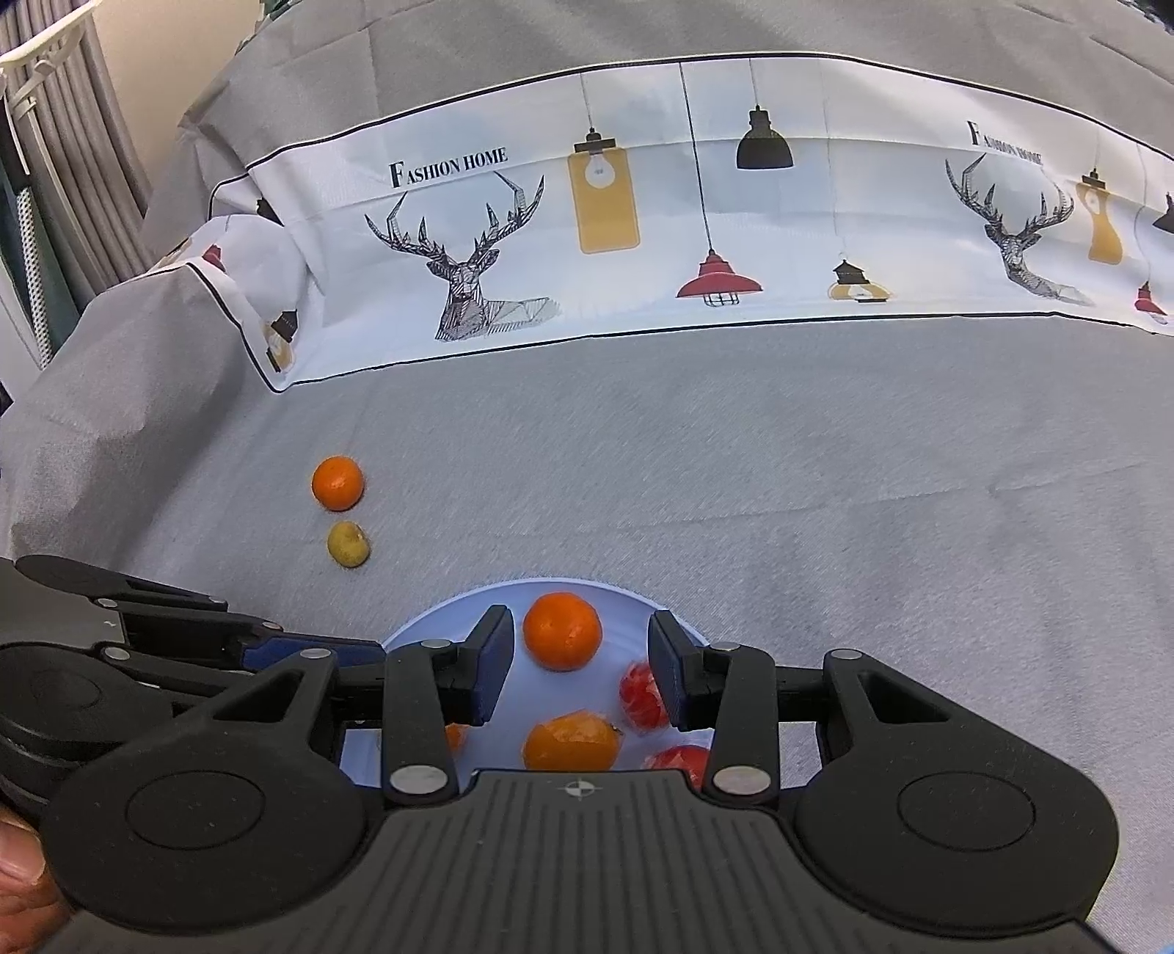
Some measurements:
Input: Quick one: is the red fruit located at <682, 756> closer to the lens than the small round yellow-green fruit located at <348, 544>, or farther?
Output: Closer.
Input: In terms of width, is the orange fruit located at <560, 627> larger than 7.3 centimetres? (yes/no)
Output: No.
Input: Relative to the red fruit located at <682, 756>, tell me if the small round yellow-green fruit located at <348, 544> is right or left in the image.
Output: Left.
Input: which direction does the blue plate located at <536, 693> need to be dragged to reach the small round yellow-green fruit located at <348, 544>, right or left?
Output: Left.
Input: Pretend the robot grabs the small round yellow-green fruit located at <348, 544> and brings it to the orange fruit located at <560, 627>. Does the gripper carry it left or right in the frame?
Output: Right.
Input: Relative to the photo, should the blue plate located at <536, 693> be pushed down or up so it arrives at the small round yellow-green fruit located at <348, 544>?
Output: Up.
